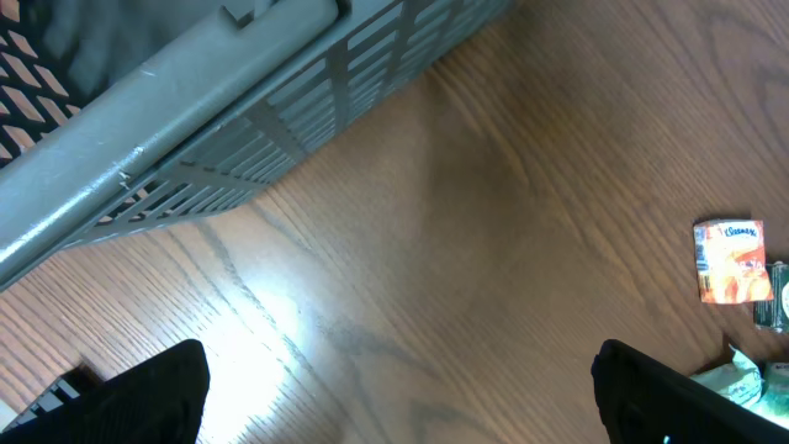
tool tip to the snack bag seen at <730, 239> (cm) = 39
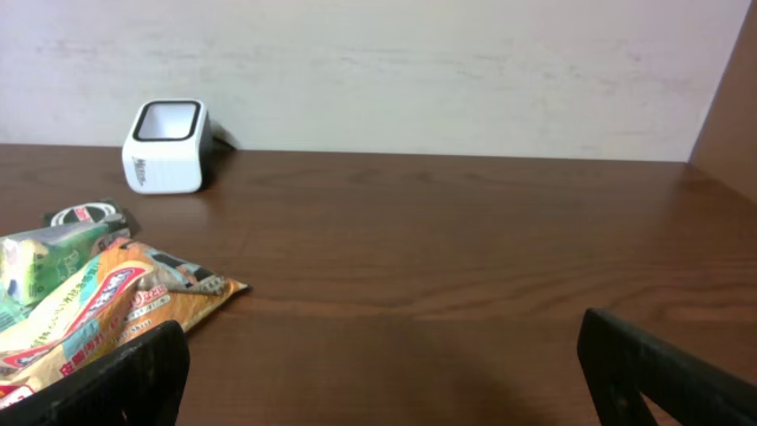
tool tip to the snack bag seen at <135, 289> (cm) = 26
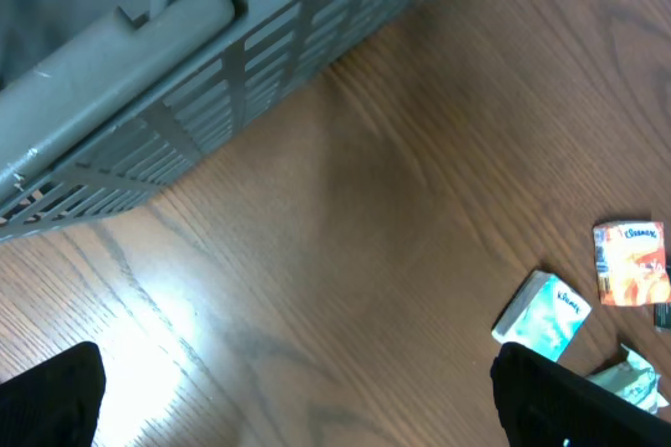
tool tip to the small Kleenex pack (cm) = 34
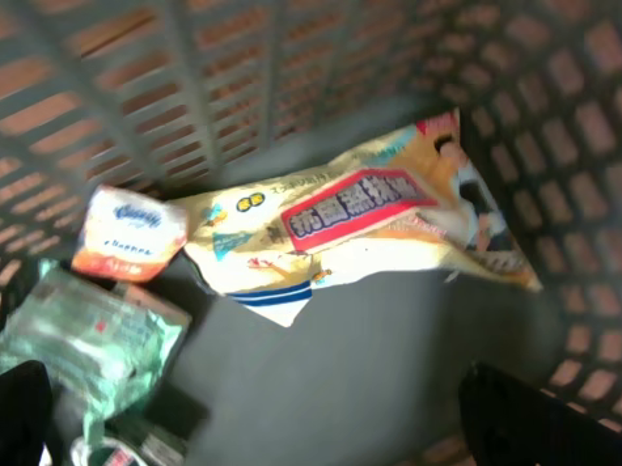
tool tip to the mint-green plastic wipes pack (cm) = 17
